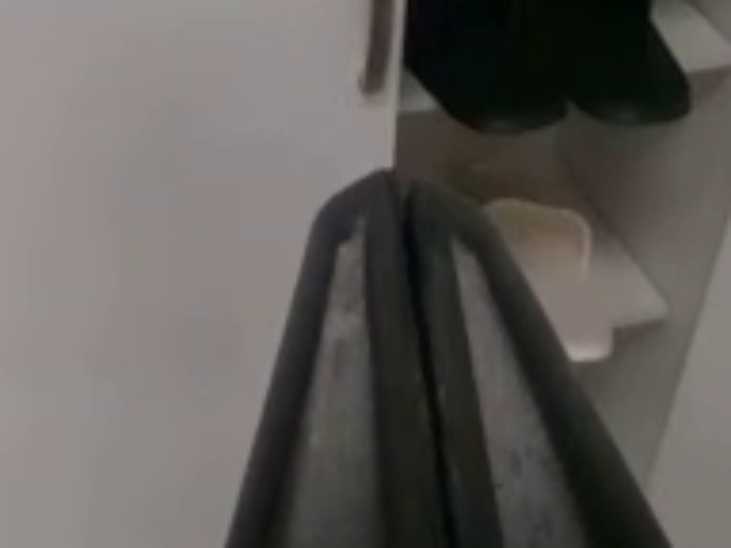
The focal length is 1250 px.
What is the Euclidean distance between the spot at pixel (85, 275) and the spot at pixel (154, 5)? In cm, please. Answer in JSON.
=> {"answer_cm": 14.3}
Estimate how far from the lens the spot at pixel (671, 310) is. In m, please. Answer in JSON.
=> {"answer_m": 0.859}
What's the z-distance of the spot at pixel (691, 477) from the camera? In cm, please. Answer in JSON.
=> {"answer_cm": 87.5}
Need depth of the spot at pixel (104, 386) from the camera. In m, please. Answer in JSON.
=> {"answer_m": 0.639}
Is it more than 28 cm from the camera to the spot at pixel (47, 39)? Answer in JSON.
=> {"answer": true}
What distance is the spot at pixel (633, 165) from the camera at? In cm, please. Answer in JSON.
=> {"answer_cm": 88.5}
